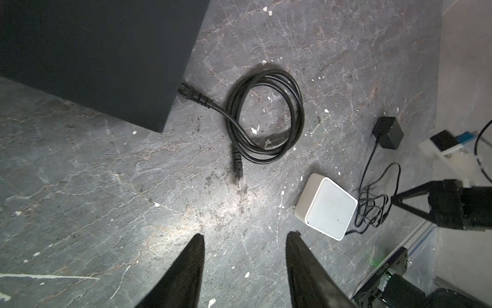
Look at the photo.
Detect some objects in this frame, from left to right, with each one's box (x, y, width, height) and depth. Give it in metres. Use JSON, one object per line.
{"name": "black flat panel", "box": [0, 0, 209, 132], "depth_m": 0.126}
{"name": "coiled black power cable", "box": [178, 69, 126, 110], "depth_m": 0.206}
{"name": "white square box", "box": [294, 173, 63, 68], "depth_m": 0.249}
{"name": "coiled black power cable", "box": [345, 135, 56, 100], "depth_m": 0.353}
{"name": "black power adapter", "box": [372, 117, 32, 33], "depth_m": 0.301}

